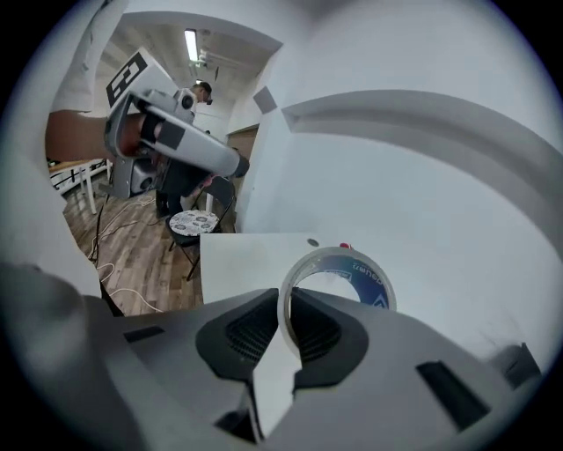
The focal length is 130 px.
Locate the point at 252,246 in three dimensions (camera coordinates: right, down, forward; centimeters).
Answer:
(-12.1, 8.4, 49.9)

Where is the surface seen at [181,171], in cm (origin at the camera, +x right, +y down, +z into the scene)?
(-11.2, -5.8, 12.0)

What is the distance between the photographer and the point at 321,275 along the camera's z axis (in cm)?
47.7

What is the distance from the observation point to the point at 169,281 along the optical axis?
89.4 centimetres

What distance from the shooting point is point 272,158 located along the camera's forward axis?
3.556 ft

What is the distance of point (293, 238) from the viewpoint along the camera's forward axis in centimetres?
65.0

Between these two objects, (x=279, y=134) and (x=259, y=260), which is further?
(x=279, y=134)

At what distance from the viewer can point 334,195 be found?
2.173 ft

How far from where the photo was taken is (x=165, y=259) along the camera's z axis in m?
1.05

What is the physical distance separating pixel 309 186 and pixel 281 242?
440mm

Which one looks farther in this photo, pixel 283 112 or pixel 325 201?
pixel 283 112

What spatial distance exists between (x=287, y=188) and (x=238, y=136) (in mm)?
2827

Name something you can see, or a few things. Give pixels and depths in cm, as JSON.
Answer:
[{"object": "tape", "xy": [369, 278], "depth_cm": 11.2}]

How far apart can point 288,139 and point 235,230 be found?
4.611 ft

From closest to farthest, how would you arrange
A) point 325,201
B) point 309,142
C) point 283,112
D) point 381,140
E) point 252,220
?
point 381,140
point 325,201
point 309,142
point 283,112
point 252,220

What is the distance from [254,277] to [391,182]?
596 mm

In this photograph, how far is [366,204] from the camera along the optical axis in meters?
0.52

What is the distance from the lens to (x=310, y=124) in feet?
2.60
